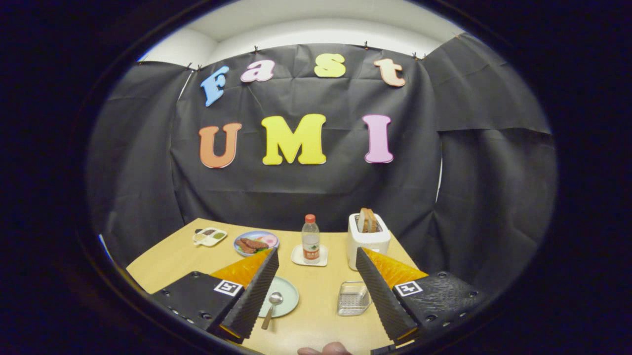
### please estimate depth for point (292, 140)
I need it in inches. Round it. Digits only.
33

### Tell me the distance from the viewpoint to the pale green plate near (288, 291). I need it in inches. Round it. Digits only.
13

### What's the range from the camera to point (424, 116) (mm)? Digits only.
753

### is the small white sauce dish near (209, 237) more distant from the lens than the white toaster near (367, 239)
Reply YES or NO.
YES.

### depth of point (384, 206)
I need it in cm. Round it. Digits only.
86

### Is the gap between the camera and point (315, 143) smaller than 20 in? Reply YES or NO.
NO.

